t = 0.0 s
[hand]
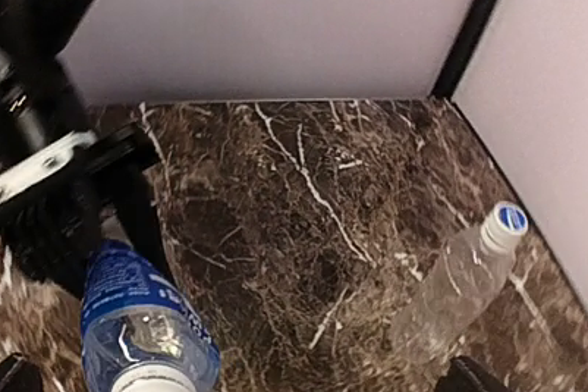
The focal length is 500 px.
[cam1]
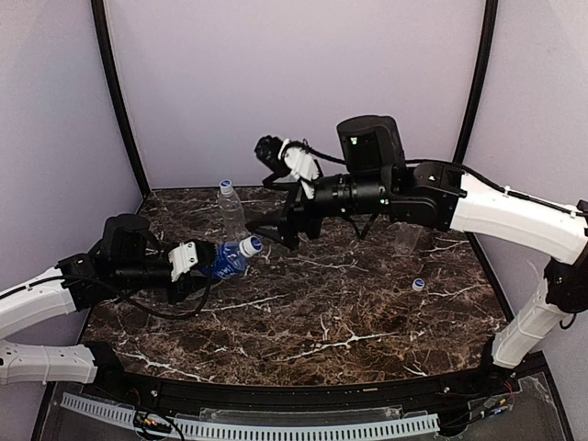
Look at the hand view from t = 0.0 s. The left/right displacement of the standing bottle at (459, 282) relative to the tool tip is 17.3 cm right.
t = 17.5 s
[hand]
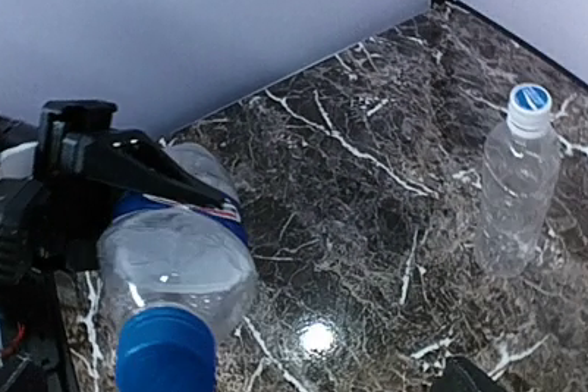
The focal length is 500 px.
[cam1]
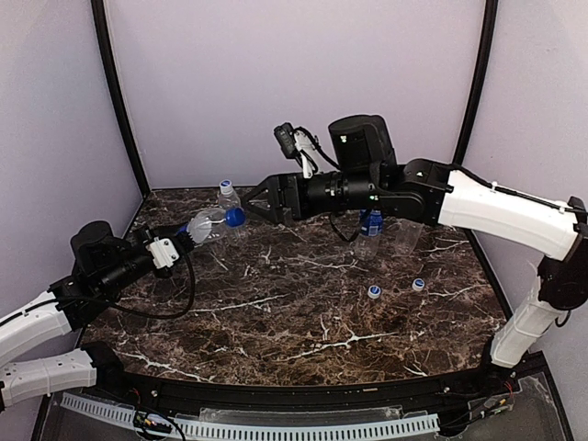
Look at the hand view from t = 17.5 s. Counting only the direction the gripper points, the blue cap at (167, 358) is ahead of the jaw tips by 3.0 cm.
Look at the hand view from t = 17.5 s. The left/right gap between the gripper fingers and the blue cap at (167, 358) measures 2.1 cm left.
